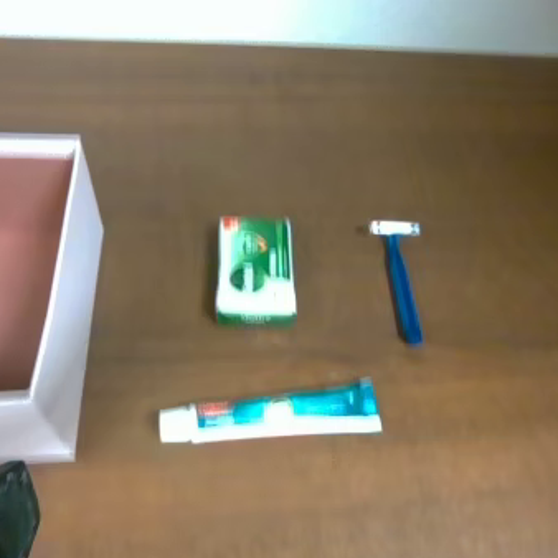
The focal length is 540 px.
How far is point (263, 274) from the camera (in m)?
0.398
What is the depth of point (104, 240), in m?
0.434
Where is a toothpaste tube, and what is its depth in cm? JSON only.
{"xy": [335, 410], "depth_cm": 36.0}
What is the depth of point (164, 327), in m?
0.394
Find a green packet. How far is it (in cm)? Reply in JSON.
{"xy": [255, 279], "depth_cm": 39.5}
